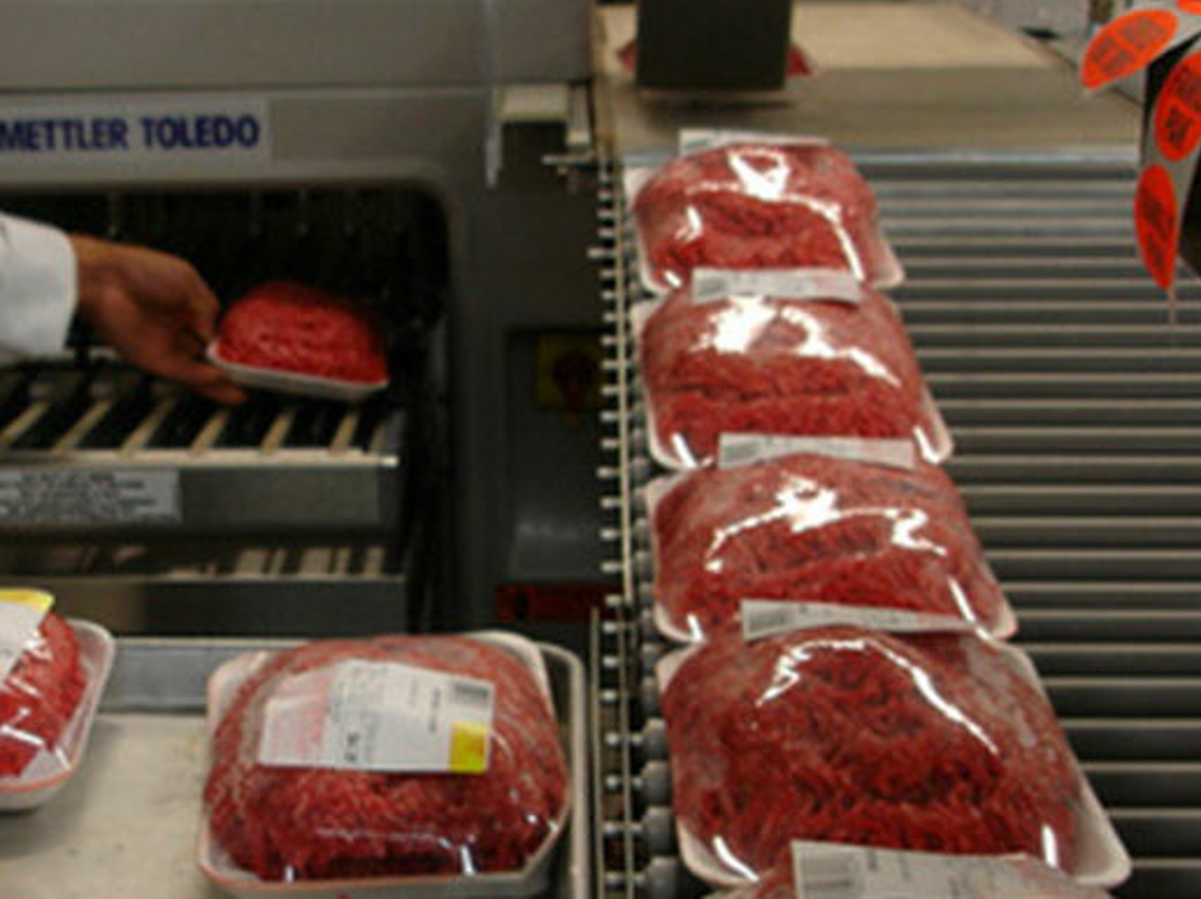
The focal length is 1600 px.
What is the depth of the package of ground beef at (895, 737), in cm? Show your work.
Endpoints: (669, 756), (1066, 742)
Real size ≈ 23.0 cm
Size in the image = √((1066 − 669)² + (756 − 742)²) = 397 px
Depth = focal length × real size ÷ size in the image = 1600 × 23.0 ÷ 397 = 92.7 cm
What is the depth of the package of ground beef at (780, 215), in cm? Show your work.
Endpoints: (631, 221), (880, 217)
Real size ≈ 23.9 cm
Size in the image = √((880 − 631)² + (221 − 217)²) = 249 px
Depth = focal length × real size ÷ size in the image = 1600 × 23.9 ÷ 249 = 153.6 cm
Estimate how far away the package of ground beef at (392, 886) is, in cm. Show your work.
Endpoints: (203, 731), (584, 731)
Real size ≈ 24.1 cm
Size in the image = 584 − 203 = 381 px
Depth = focal length × real size ÷ size in the image = 1600 × 24.1 ÷ 381 = 101.2 cm
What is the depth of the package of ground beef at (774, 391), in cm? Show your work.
Endpoints: (641, 383), (922, 373)
Real size ≈ 23.5 cm
Size in the image = √((922 − 641)² + (383 − 373)²) = 281 px
Depth = focal length × real size ÷ size in the image = 1600 × 23.5 ÷ 281 = 133.8 cm
